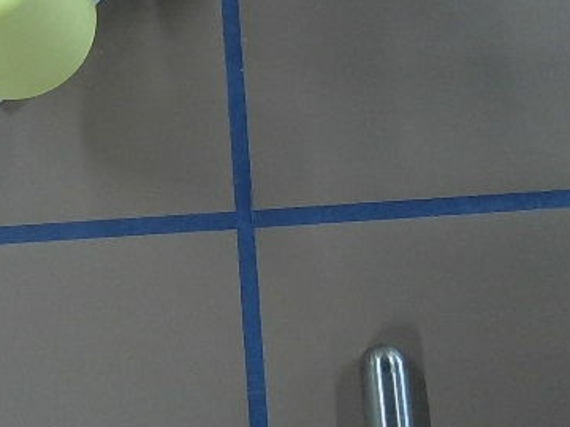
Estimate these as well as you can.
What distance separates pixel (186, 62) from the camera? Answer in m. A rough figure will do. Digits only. 0.41
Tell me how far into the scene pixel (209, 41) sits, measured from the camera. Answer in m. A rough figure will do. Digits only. 0.41
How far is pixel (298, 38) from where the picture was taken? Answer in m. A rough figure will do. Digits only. 0.41
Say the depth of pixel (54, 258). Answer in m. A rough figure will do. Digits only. 0.39
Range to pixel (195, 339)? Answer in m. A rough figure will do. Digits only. 0.39
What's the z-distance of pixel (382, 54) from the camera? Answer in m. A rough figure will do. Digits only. 0.41
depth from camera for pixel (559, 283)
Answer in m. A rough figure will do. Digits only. 0.41
